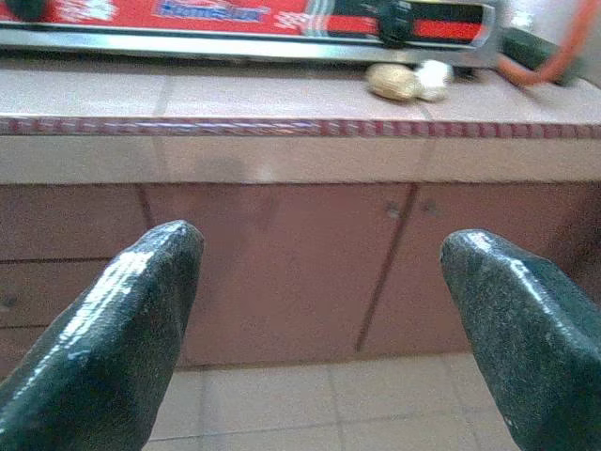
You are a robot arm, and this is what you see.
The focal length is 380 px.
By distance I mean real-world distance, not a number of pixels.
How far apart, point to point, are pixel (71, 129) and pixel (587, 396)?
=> roughly 420 millimeters
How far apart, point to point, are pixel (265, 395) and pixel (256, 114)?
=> roughly 668 millimeters
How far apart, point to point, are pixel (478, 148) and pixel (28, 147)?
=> roughly 474 millimeters
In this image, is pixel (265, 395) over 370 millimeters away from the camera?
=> yes
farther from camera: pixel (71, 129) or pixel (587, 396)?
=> Pixel (71, 129) is farther.
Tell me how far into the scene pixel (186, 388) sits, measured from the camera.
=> Pixel (186, 388) sits about 838 millimeters away.
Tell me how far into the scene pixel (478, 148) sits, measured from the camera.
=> Its depth is about 435 millimeters.
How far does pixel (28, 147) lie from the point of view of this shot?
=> It's 364 millimeters away.
